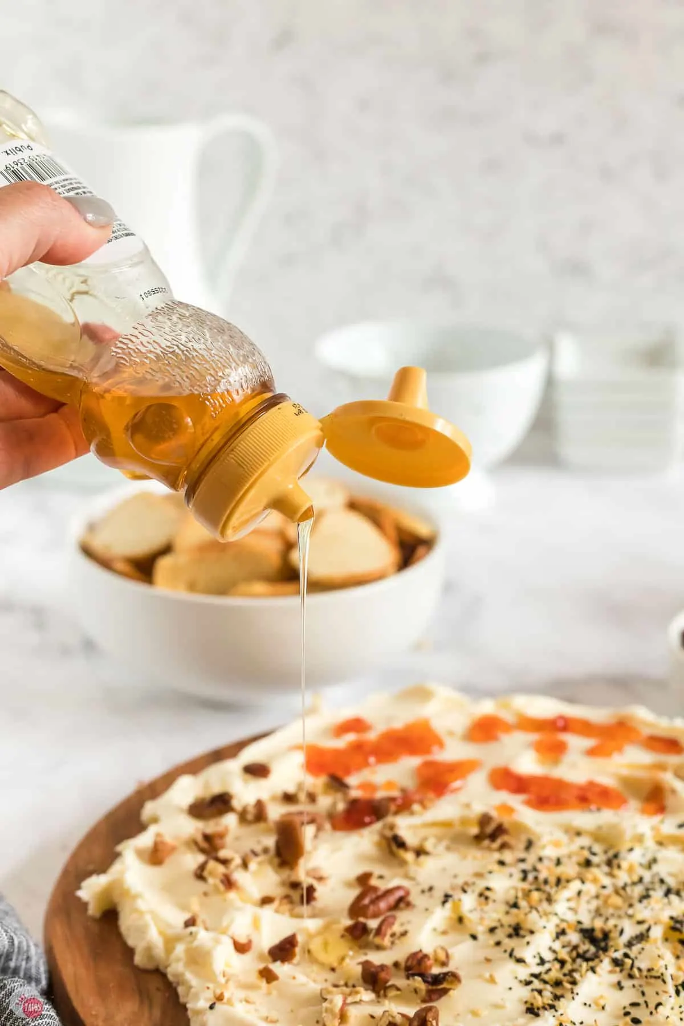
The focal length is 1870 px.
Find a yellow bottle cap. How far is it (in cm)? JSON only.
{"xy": [399, 437], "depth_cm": 52.8}
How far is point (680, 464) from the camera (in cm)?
96.6
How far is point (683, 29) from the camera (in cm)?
90.7
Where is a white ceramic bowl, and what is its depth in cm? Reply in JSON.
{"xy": [248, 626], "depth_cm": 66.9}
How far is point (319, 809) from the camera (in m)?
0.64
